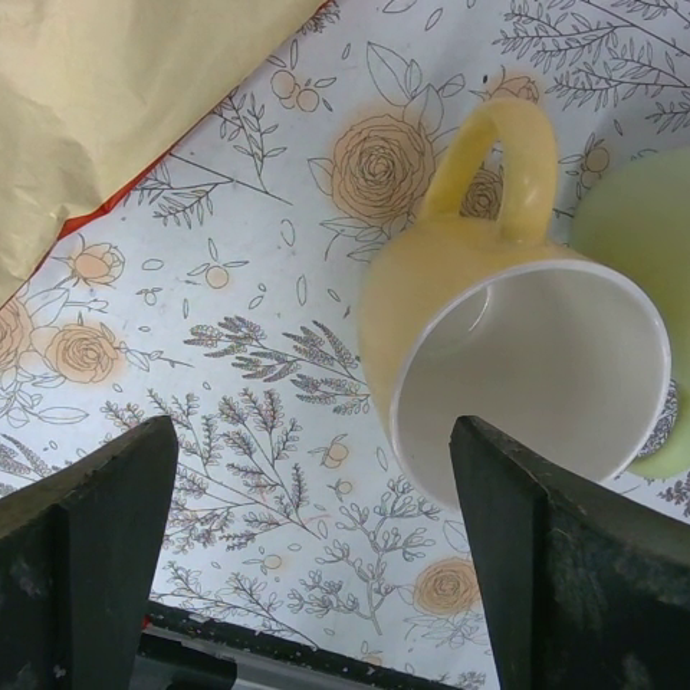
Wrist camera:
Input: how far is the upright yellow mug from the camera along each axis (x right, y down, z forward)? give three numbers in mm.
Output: (77, 3, 241)
